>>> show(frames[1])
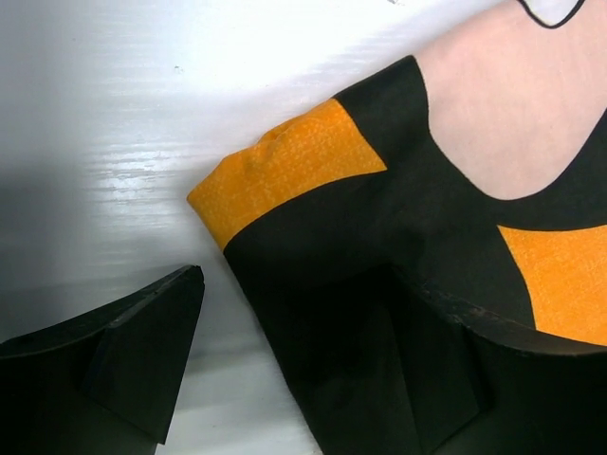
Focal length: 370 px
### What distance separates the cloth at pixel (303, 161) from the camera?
About 5.6 in

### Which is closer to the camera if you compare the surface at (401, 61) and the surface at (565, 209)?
The surface at (401, 61)

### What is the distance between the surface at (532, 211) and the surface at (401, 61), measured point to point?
About 3.6 in

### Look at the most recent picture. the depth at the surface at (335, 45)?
About 6.5 in

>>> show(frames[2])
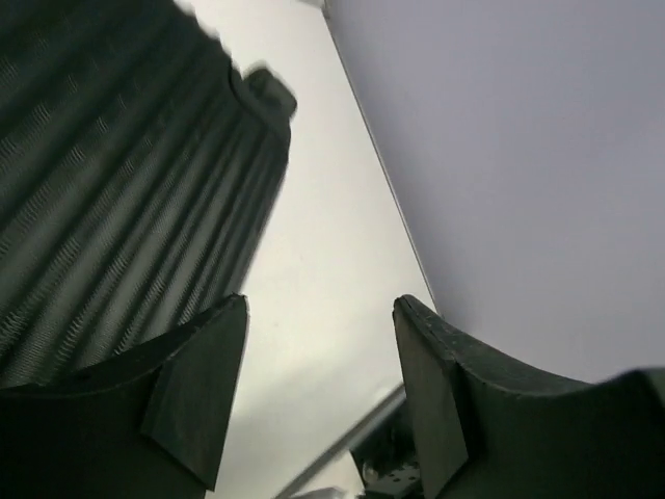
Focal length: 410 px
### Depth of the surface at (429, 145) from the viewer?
About 31.3 in

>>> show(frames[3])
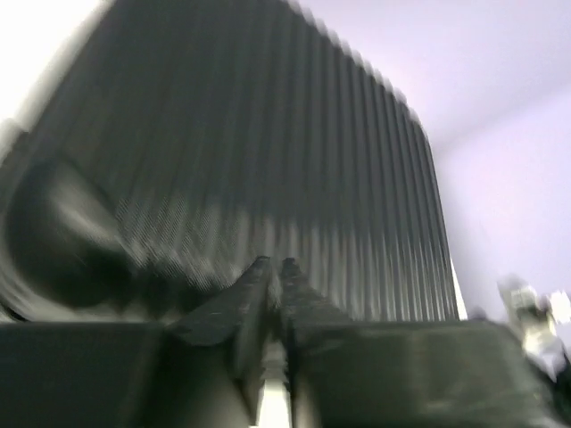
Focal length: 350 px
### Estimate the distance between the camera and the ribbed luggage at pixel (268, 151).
About 11.5 in

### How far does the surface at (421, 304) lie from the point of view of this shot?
About 13.1 in

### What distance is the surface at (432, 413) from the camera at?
About 1.1 in

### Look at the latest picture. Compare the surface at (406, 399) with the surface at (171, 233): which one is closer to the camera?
The surface at (406, 399)

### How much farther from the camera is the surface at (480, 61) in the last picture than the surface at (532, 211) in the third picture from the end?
22.5 in

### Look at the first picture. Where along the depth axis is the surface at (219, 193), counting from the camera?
About 5.6 in

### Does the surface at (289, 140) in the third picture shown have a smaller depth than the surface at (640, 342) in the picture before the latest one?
Yes

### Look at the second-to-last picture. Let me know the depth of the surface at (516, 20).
About 26.0 in

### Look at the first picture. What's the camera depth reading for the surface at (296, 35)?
About 6.4 in

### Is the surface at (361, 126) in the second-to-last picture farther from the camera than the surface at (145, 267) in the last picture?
Yes

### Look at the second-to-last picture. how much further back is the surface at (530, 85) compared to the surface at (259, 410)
About 8.5 in

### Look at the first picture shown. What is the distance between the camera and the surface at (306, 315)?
About 5.9 in

